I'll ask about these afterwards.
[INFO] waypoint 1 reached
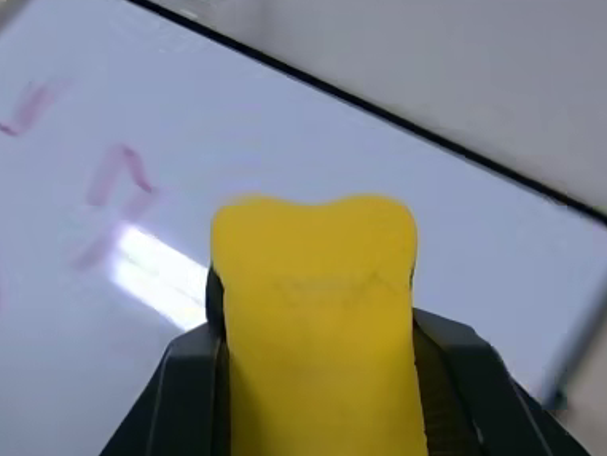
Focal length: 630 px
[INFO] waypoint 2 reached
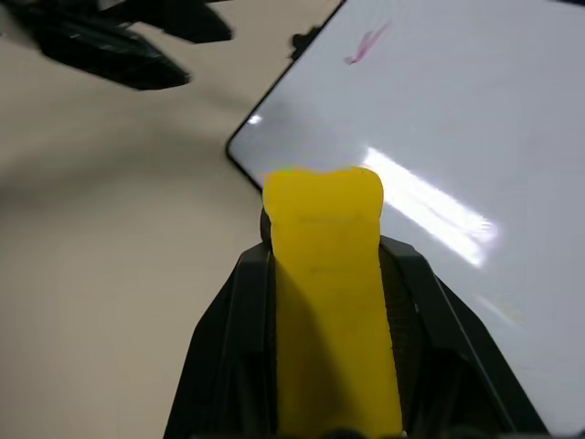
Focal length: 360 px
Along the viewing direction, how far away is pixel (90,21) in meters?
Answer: 0.169 metres
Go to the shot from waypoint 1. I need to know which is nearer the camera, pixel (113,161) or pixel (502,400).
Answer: pixel (502,400)
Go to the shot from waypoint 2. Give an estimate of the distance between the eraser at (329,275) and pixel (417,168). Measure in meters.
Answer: 0.150 metres
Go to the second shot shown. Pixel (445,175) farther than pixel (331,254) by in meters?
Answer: 0.116 metres
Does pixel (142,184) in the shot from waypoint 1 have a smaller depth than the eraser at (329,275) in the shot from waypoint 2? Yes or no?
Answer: no
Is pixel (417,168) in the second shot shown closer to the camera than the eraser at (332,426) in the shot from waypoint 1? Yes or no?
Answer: no
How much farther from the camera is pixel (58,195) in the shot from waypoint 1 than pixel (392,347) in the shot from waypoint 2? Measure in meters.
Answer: 0.158 metres
